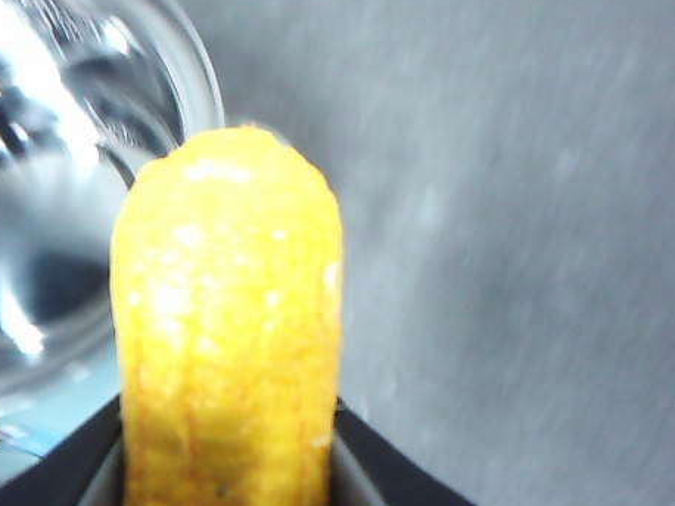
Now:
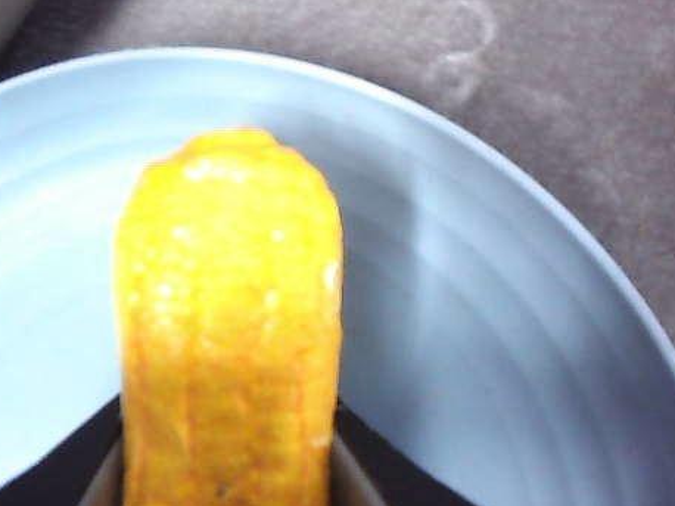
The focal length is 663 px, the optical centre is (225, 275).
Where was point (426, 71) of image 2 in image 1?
hidden
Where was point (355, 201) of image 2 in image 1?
hidden
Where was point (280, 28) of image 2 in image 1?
hidden
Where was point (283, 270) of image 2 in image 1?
moved
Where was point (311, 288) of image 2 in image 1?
moved
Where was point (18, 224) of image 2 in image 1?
hidden
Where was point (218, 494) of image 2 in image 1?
moved
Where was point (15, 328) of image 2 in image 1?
hidden
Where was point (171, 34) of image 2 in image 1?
hidden
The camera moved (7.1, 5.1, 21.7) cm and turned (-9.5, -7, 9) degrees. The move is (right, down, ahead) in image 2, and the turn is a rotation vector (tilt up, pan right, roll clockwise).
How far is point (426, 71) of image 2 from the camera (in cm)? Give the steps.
Match in image 1: hidden, so can't triangulate
Estimated depth ≈ 14.4 cm
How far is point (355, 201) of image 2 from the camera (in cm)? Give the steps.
Match in image 1: hidden, so can't triangulate
Estimated depth ≈ 13.5 cm
